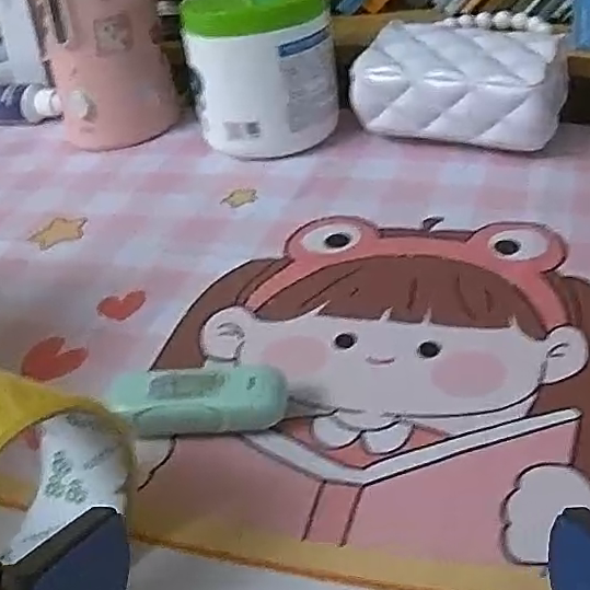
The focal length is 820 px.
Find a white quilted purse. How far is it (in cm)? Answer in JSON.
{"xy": [459, 81], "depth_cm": 45.3}
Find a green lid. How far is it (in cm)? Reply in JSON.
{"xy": [255, 8], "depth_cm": 45.5}
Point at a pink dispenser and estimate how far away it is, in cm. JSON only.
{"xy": [101, 32], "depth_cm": 50.5}
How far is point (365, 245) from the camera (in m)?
0.419
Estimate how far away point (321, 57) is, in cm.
48.7
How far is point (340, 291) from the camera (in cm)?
38.7
